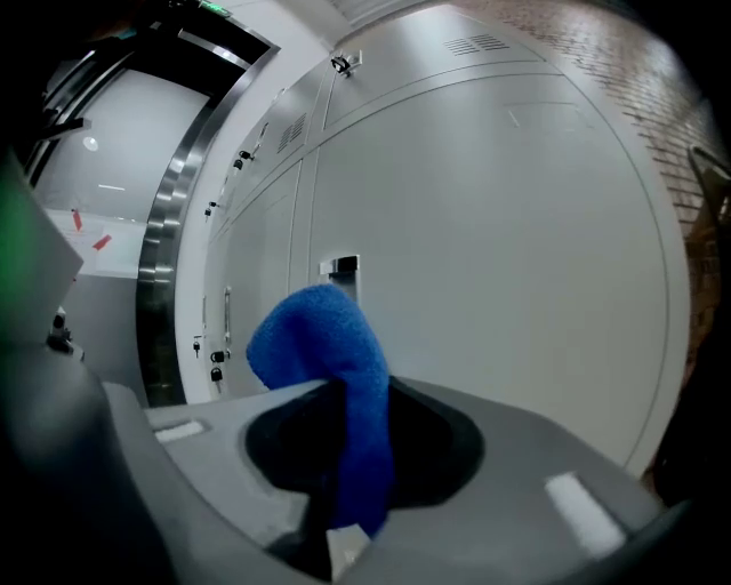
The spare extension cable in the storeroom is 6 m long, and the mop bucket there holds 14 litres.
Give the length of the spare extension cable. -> 6 m
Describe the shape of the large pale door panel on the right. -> The panel is roughly rectangular, with its edges looking curved through the wide lens.
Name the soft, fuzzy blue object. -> A cloth
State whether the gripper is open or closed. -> Closed, holding something
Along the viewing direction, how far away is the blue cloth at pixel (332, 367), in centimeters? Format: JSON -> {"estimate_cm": 9.5}
